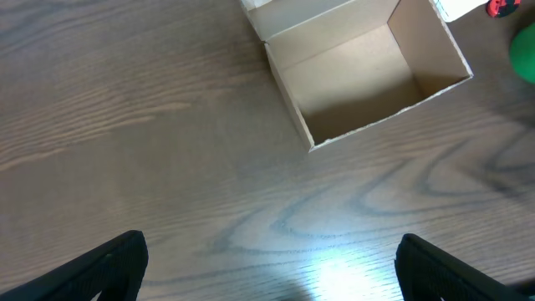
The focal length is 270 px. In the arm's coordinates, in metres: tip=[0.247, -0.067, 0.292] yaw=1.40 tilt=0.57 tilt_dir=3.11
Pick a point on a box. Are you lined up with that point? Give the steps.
Box: at (364, 54)
Where the gripper would land: (285, 196)
Error right in the picture ≈ 0.117 m
Error up in the picture ≈ 0.211 m
Picture right, in the arm's axes = (cos(yaw), sin(yaw)) = (cos(1.40), sin(1.40)) = (0.170, 0.985)
Picture up, in the arm's axes = (-sin(yaw), cos(yaw)) = (-0.985, 0.170)
Move = error right * picture right + error up * picture up = 0.117 * (0.170, 0.985) + 0.211 * (-0.985, 0.170) = (-0.188, 0.151) m
Goal = tip + move = (0.247, -0.067) + (-0.188, 0.151) = (0.059, 0.084) m
Length of the move = sqrt((-0.188)^2 + 0.151^2) = 0.241 m
Lined up (within 0.02 m)? 0.241 >= 0.02, so no
